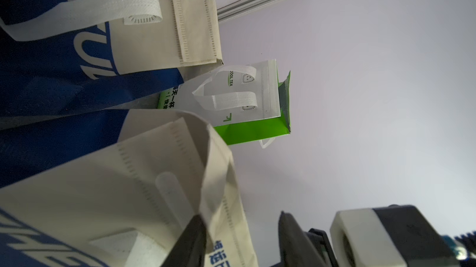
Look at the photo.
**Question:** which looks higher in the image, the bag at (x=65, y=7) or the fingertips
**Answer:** the bag at (x=65, y=7)

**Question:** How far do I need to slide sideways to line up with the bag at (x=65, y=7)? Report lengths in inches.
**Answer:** left 5.3 in

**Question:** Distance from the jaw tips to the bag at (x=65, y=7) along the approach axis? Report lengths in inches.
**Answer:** about 4.4 in

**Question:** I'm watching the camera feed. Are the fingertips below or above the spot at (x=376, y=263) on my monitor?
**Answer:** above

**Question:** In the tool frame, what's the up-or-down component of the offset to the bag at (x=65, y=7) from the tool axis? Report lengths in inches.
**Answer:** up 3.4 in

